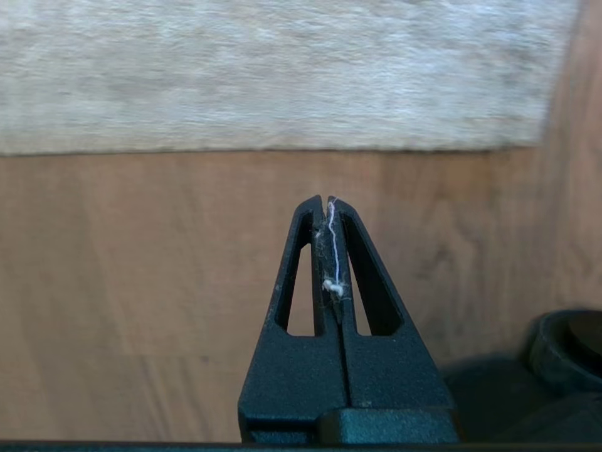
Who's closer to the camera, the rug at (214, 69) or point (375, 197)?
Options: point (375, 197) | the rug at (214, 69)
the rug at (214, 69)
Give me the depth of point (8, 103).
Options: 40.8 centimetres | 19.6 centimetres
40.8 centimetres
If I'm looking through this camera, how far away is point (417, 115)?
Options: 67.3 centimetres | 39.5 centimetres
39.5 centimetres
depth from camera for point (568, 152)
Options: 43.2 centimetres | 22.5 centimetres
43.2 centimetres
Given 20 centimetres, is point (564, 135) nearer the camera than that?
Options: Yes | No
No
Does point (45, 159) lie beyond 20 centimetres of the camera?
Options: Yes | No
Yes
